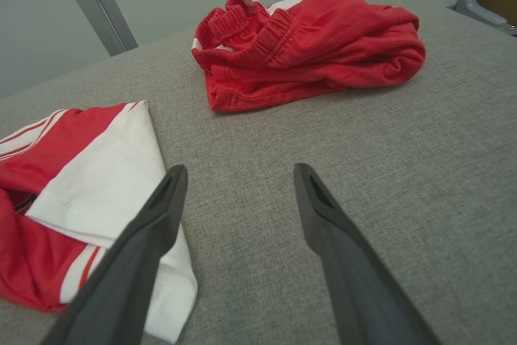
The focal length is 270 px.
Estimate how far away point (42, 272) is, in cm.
13.1
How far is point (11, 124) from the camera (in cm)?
27.7
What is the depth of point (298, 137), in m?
0.174
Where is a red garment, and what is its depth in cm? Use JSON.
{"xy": [285, 53], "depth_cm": 17.1}
